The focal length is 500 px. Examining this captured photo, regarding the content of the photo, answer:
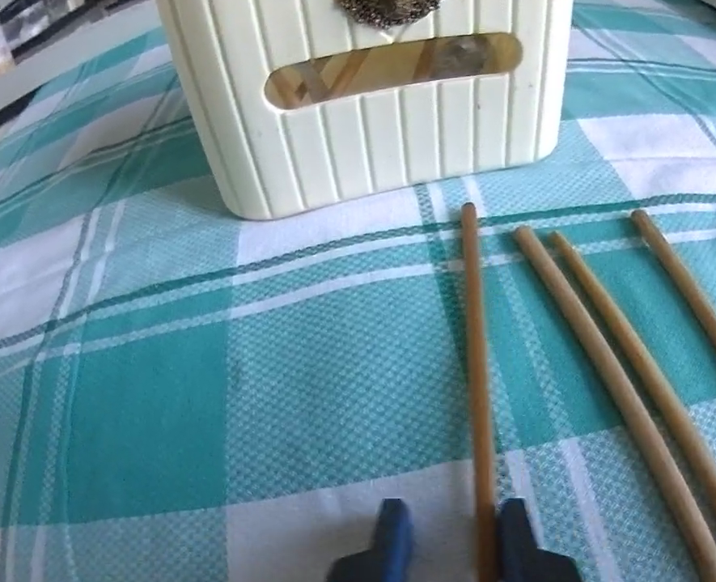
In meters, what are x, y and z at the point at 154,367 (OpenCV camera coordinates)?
(-0.075, 0.025, 0.171)

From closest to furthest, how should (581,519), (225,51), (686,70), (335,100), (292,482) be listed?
(581,519) < (292,482) < (225,51) < (335,100) < (686,70)

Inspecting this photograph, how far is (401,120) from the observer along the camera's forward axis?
0.192 metres

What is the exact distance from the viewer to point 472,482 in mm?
123

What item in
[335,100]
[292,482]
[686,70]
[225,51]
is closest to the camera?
[292,482]

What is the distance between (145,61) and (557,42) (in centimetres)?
46.2

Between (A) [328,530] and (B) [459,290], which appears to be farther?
(B) [459,290]

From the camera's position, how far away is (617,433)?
0.124m

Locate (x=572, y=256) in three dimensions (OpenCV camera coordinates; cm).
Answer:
(7.6, -1.5, 16.9)

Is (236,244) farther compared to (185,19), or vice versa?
(236,244)

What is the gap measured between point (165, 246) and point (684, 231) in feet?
0.744

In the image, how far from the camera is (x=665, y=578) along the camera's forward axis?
9.2 cm

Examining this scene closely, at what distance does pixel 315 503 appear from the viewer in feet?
0.415

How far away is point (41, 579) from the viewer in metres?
0.121

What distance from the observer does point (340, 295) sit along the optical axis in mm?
177

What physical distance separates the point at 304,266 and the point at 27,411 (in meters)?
0.131

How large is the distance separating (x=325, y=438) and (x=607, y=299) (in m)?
0.102

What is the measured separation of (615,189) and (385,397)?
0.143m

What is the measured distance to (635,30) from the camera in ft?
1.196

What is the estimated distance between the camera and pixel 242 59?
0.533 ft

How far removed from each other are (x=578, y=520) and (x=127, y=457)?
14.0cm

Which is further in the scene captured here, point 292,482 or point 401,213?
point 401,213

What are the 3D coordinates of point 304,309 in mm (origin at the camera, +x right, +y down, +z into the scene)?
(-19, 6, 176)
